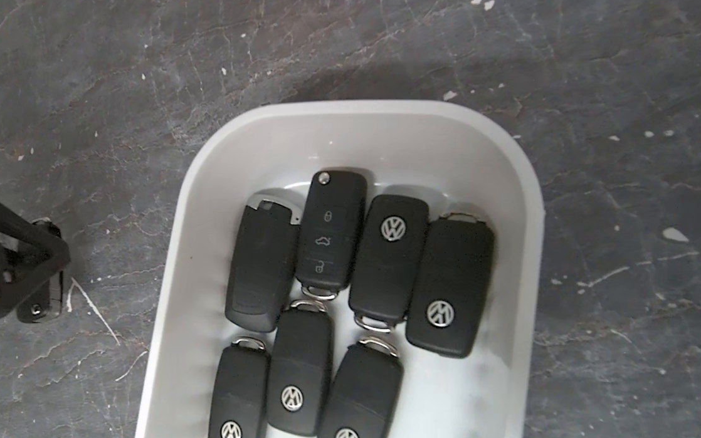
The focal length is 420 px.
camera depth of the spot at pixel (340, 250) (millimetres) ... 235
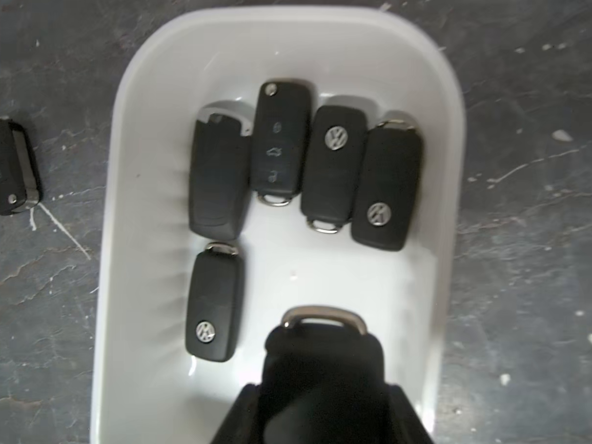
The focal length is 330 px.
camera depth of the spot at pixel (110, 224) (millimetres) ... 171
